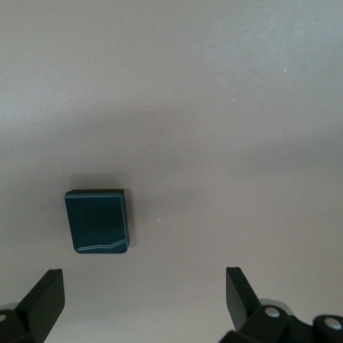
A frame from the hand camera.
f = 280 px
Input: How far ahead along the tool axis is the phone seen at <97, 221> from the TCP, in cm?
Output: 17.2 cm
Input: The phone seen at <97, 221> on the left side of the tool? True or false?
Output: True
